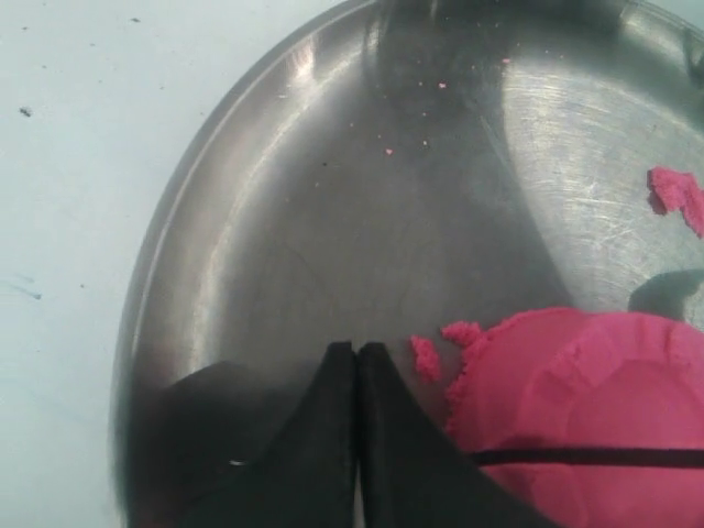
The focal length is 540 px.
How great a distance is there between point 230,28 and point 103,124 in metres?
0.05

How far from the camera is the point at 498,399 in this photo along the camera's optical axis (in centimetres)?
12.4

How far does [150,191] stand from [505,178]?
0.340 feet

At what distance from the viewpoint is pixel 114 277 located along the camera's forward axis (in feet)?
0.43

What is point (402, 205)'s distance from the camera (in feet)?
0.51

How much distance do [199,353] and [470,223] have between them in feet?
0.28

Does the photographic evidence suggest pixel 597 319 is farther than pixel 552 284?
No

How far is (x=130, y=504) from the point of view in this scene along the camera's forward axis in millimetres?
114

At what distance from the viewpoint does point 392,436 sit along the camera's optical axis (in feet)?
0.26

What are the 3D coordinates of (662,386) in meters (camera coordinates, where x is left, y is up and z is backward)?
(-0.069, -0.033, -0.121)

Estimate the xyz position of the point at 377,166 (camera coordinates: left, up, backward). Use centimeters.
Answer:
(-0.8, 2.1, -15.6)

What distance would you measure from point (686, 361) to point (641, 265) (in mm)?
54

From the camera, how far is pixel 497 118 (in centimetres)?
17.5

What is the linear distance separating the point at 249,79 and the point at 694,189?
0.15 metres

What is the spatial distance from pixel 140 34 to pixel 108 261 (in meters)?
0.07

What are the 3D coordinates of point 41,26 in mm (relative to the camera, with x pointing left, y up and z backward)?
(83, 57, -146)

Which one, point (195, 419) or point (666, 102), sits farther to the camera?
point (666, 102)

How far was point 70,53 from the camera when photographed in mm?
146

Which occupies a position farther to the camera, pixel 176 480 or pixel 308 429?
pixel 176 480

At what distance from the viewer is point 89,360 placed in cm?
12.4

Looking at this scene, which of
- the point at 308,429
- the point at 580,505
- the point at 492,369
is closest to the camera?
the point at 308,429

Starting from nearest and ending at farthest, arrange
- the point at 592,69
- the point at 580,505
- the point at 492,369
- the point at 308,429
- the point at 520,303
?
the point at 308,429, the point at 580,505, the point at 492,369, the point at 520,303, the point at 592,69

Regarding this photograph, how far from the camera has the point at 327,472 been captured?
70 millimetres
